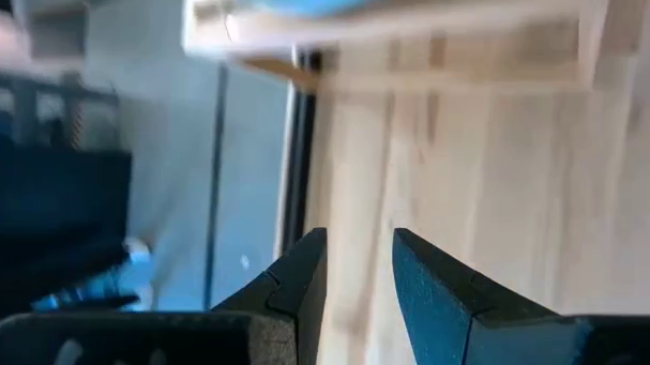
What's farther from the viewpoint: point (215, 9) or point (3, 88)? point (3, 88)
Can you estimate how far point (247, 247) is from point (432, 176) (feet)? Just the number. 4.9
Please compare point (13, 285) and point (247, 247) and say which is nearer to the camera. point (247, 247)
